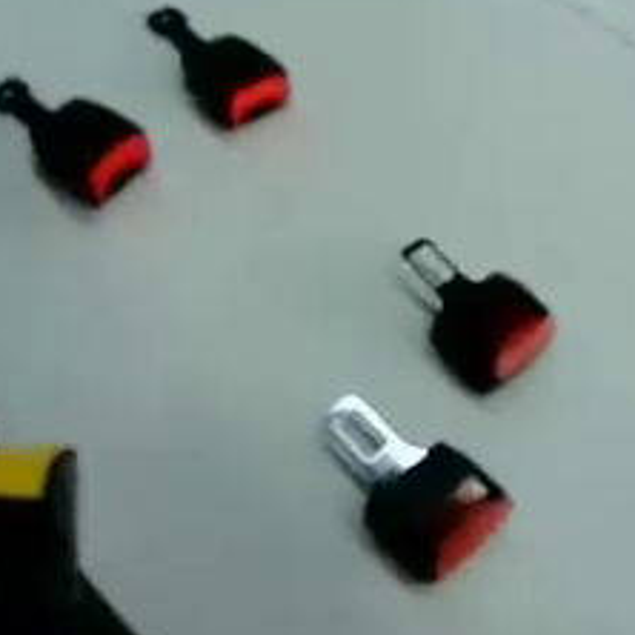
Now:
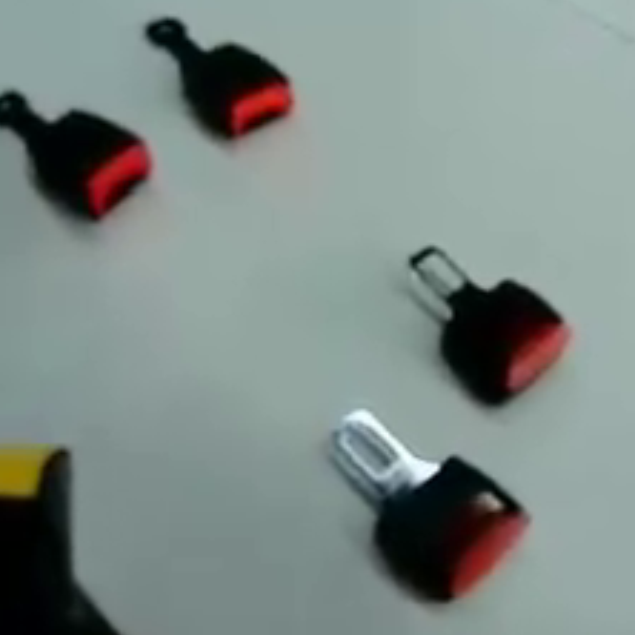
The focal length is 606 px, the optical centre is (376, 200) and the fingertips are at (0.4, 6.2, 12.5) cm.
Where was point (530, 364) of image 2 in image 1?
[517, 355]
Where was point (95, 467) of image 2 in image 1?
[100, 463]
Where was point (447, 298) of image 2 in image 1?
[438, 289]
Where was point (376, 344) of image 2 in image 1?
[368, 333]
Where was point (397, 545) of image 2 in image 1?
[385, 527]
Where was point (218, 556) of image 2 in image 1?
[215, 538]
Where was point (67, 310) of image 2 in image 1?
[67, 297]
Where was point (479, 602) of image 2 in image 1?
[464, 585]
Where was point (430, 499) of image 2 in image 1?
[418, 483]
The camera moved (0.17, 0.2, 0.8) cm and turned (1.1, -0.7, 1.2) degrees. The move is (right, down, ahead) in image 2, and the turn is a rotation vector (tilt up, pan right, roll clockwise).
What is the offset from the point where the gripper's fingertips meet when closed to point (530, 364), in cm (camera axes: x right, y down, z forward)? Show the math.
Match in image 1: (517, 355)
Lens distortion: small
Corrected for the turn = (517, 355) rotated by (-1.1, 0.7, -1.2) degrees = (529, 365)
Disparity in x = 529 - 530 = -1 px, too small to triangulate
Depth by eye ≈ 26.8 cm
Right of the camera ≈ 7.1 cm
Down from the camera ≈ 7.6 cm
Offset = (right, down, depth) - fingertips = (7.1, 7.6, 26.8) - (0.4, 6.2, 12.5) = (6.7, 1.4, 14.3) cm
Would closing now pinch that exact spot? no
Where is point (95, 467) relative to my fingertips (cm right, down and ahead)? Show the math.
Match in image 1: (100, 463)
Lens distortion: too large to triangulate
Depth by eye ≈ 22.5 cm
Right of the camera ≈ -12.2 cm
Down from the camera ≈ 11.6 cm
Offset = (right, down, depth) - fingertips = (-12.2, 11.6, 22.5) - (0.4, 6.2, 12.5) = (-12.6, 5.4, 10.0) cm
Would closing now pinch that exact spot? no
